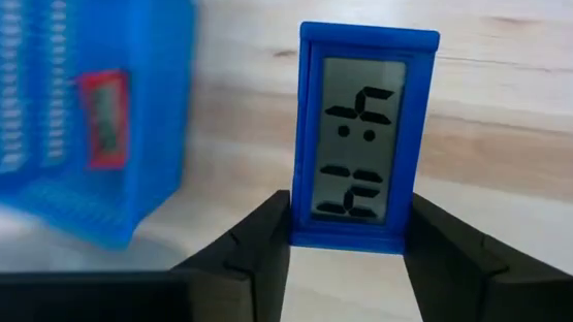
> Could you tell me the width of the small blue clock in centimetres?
3.2 cm
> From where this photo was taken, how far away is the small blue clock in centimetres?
8.3 cm
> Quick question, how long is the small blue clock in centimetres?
5.9 cm
